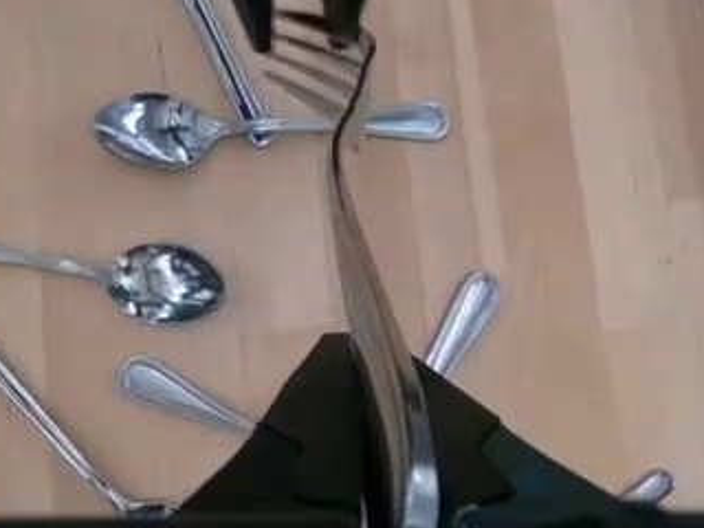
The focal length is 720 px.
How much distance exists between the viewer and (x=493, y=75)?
1.295 feet

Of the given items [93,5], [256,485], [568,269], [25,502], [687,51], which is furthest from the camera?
[687,51]

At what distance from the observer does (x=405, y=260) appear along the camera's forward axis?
37.2cm

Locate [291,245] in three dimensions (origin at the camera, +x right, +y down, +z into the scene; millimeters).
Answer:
(-31, -10, 361)

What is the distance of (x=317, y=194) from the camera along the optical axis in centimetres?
36.7

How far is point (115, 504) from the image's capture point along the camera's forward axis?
0.326 metres

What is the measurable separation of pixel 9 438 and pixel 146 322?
0.270 feet

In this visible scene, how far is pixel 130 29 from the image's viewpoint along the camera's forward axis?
358 mm

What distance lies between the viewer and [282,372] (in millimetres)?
352

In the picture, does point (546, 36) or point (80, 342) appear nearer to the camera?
point (80, 342)

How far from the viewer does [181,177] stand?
0.354 meters

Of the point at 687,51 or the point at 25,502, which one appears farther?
the point at 687,51

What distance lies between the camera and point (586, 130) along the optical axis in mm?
401

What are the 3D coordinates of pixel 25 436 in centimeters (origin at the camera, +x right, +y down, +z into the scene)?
(-15.3, 8.1, 32.4)

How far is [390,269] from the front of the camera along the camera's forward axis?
0.370 metres

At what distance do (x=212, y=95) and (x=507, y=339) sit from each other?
0.196 m

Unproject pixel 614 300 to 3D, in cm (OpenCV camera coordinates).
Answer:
(13.7, 1.9, 39.2)

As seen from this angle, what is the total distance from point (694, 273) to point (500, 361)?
0.120 meters

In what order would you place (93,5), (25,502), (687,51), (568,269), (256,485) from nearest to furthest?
(256,485), (25,502), (93,5), (568,269), (687,51)

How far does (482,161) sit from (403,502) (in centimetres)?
32.8

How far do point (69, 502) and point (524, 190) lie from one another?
27.6 cm

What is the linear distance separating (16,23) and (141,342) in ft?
0.571

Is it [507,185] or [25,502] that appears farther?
[507,185]
